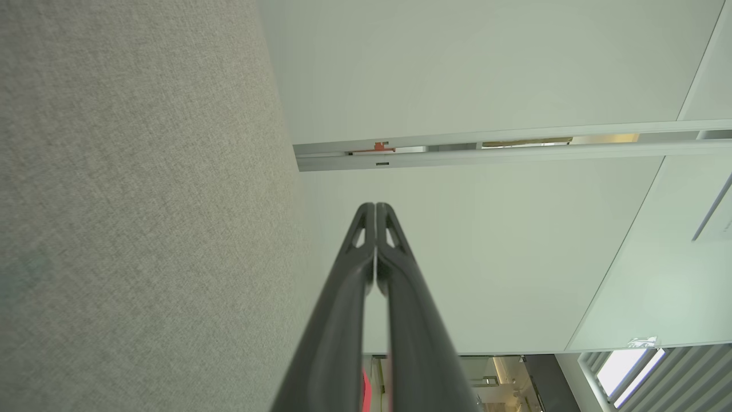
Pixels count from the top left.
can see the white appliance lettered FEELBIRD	NO.
